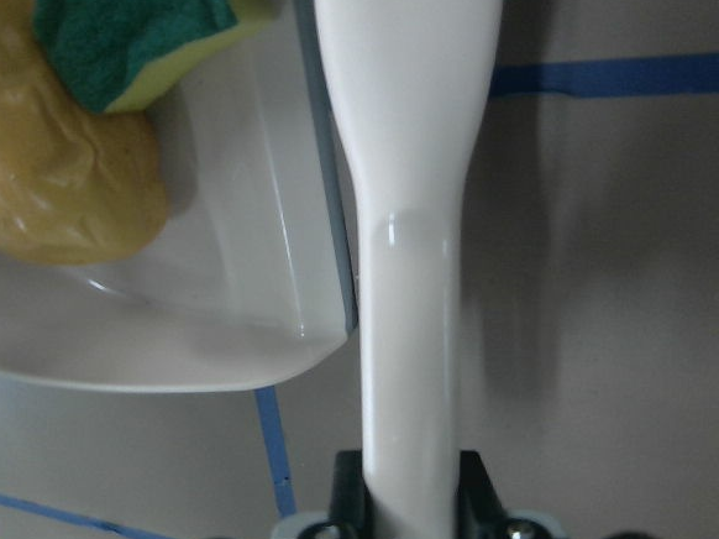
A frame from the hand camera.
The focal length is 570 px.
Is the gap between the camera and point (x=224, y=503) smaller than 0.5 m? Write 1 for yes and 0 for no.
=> 1
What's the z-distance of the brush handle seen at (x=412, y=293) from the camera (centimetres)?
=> The camera sees the brush handle seen at (x=412, y=293) at a depth of 12.3 cm.
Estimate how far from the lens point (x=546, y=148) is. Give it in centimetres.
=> Point (x=546, y=148) sits 16.3 cm from the camera.
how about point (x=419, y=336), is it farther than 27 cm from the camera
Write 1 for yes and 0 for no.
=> 0
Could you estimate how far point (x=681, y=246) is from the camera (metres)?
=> The camera is separated from point (x=681, y=246) by 0.162 m.
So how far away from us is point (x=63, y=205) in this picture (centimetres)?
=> The range from the camera to point (x=63, y=205) is 16.9 cm.
